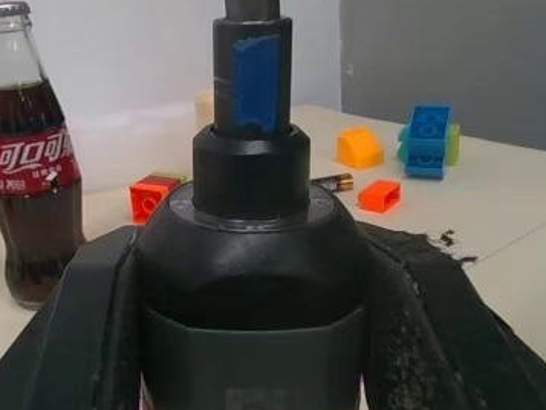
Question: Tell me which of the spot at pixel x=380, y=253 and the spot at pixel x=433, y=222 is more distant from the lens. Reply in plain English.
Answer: The spot at pixel x=433, y=222 is farther.

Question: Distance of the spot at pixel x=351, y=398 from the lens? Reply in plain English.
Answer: Depth: 0.091m.

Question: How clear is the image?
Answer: The image is evenly lit but somewhat soft, with little fine detail.

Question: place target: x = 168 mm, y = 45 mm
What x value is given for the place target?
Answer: The x value given for the place target is 168 mm.

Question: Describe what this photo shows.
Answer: A large black gripper fills the middle and bottom of the view, with a strip of blue on its upper shaft. Behind it are a glass bottle of dark drink with a red label, several colourful toy blocks, and what looks like a battery. Pale and grey walls can be seen at the back.

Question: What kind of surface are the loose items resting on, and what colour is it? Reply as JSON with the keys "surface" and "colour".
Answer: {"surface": "flat tabletop", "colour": "off-white"}

